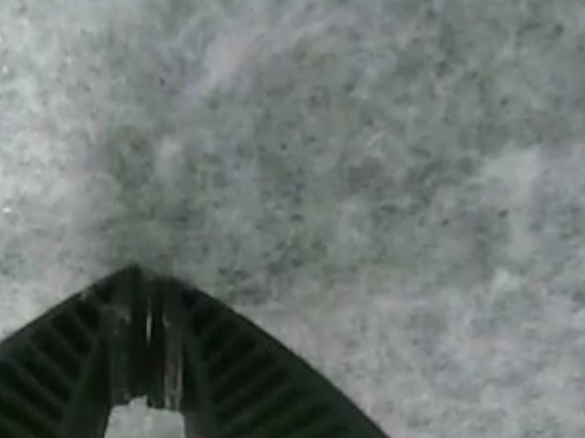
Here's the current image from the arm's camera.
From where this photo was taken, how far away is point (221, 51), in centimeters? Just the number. 10.5
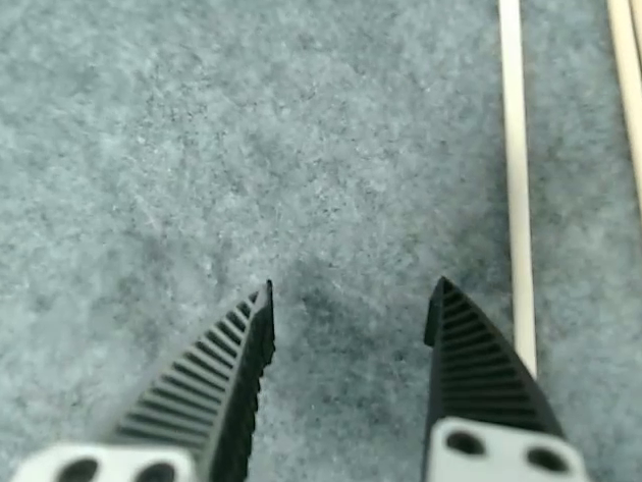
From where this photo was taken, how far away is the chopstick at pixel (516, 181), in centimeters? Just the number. 14.0
